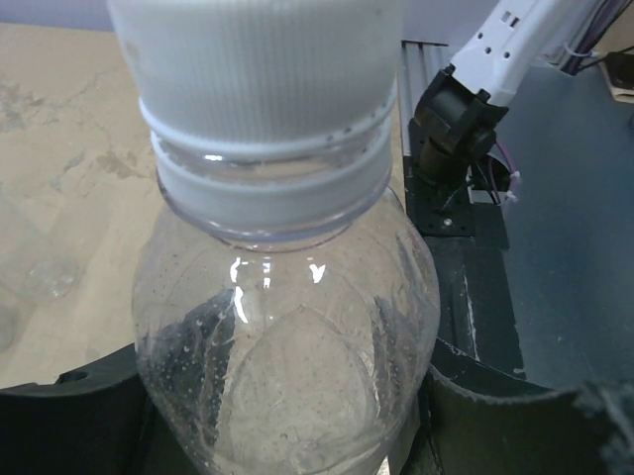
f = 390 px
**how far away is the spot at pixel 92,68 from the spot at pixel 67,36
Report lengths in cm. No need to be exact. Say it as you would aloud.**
Ten centimetres

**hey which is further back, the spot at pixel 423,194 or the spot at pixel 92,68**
The spot at pixel 92,68

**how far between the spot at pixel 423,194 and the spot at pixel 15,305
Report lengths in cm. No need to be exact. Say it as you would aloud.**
Forty-nine centimetres

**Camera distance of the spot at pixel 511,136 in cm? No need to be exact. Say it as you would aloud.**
Fifty-seven centimetres

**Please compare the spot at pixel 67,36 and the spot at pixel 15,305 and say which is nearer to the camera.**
The spot at pixel 15,305

